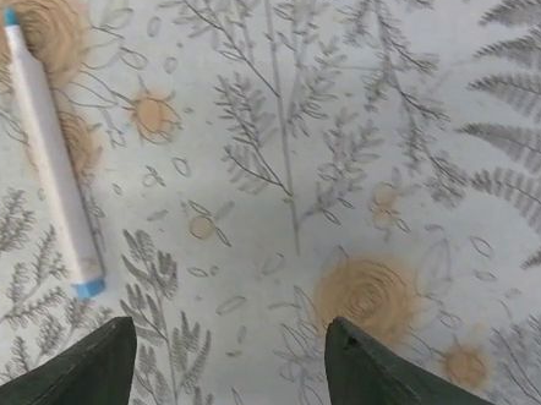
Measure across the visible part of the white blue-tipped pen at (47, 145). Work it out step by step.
True size ~ 11.2 cm
Endpoints: (8, 8), (91, 296)
Size in the image = sqrt((91 - 8)**2 + (296 - 8)**2) = 300 px
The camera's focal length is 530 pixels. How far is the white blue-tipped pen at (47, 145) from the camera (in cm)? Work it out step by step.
Depth = focal length * true size / size in the image = 530 * 11.2 / 300 = 19.8 cm
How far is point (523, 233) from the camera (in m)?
0.228
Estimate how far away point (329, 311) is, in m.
0.227
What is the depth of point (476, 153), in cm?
22.1
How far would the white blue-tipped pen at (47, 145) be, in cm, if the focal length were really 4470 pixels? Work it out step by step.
Depth = focal length * true size / size in the image = 4470 * 11.2 / 300 = 166.9 cm
